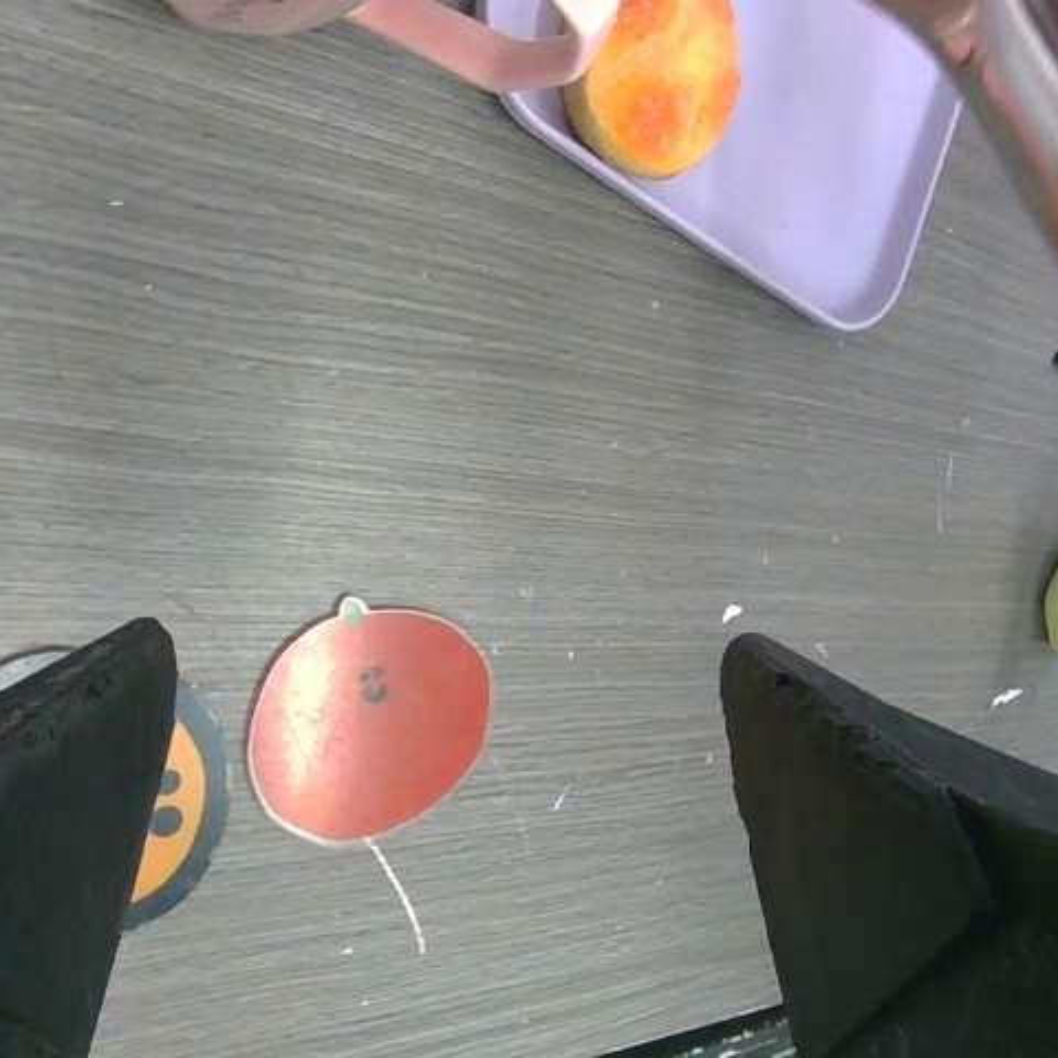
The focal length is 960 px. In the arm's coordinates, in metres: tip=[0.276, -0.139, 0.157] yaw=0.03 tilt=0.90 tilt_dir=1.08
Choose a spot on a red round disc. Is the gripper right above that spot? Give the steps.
Red round disc: at (371, 717)
Spot straight below the gripper: (177, 545)
Gap right in the image ≈ 0.061 m
Gap up in the image ≈ -0.062 m
Image right, in the arm's axes = (cos(yaw), sin(yaw)) = (cos(0.03), sin(0.03)) = (1.000, 0.030)
Image up, in the arm's axes = (-sin(yaw), cos(yaw)) = (-0.030, 1.000)
Move = gap right × image right + gap up × image up = 0.061 × (1.000, 0.030) + (-0.062) × (-0.030, 1.000) = (0.063, -0.060) m
Target = tip + move = (0.276, -0.139) + (0.063, -0.060) = (0.339, -0.199) m
Distance to move = √(0.063² + (-0.060)²) = 0.087 m
Lined up (within 0.02 m)? 0.087 ≥ 0.02, so no
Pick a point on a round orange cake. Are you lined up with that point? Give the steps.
Round orange cake: at (649, 100)
Spot straight below the gripper: (177, 545)
Gap right in the image ≈ 0.131 m
Gap up in the image ≈ 0.130 m
Image right, in the arm's axes = (cos(yaw), sin(yaw)) = (cos(0.03), sin(0.03)) = (1.000, 0.030)
Image up, in the arm's axes = (-sin(yaw), cos(yaw)) = (-0.030, 1.000)
Move = gap right × image right + gap up × image up = 0.131 × (1.000, 0.030) + 0.130 × (-0.030, 1.000) = (0.127, 0.134) m
Target = tip + move = (0.276, -0.139) + (0.127, 0.134) = (0.403, -0.005) m
Distance to move = √(0.127² + 0.134²) = 0.185 m
Lined up (within 0.02 m)? 0.185 ≥ 0.02, so no
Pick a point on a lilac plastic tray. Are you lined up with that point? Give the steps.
Lilac plastic tray: at (805, 197)
Spot straight below the gripper: (177, 545)
Gap right in the image ≈ 0.245 m
Gap up in the image ≈ 0.122 m
Image right, in the arm's axes = (cos(yaw), sin(yaw)) = (cos(0.03), sin(0.03)) = (1.000, 0.030)
Image up, in the arm's axes = (-sin(yaw), cos(yaw)) = (-0.030, 1.000)
Move = gap right × image right + gap up × image up = 0.245 × (1.000, 0.030) + 0.122 × (-0.030, 1.000) = (0.241, 0.129) m
Target = tip + move = (0.276, -0.139) + (0.241, 0.129) = (0.517, -0.010) m
Distance to move = √(0.241² + 0.129²) = 0.273 m
Lined up (within 0.02 m)? 0.273 ≥ 0.02, so no
